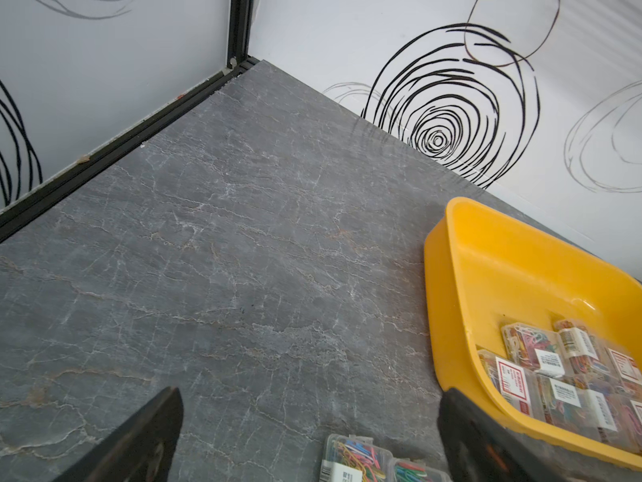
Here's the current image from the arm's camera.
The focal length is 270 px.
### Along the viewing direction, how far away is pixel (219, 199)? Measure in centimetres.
Around 31 cm.

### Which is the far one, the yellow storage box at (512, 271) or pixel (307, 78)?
Pixel (307, 78).

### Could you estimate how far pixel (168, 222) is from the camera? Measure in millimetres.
Around 273 mm.

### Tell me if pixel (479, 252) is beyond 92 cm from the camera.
No.

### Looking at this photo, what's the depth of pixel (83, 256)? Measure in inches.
Around 9 in.

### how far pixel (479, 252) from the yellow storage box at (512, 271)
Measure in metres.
Around 0.07 m.

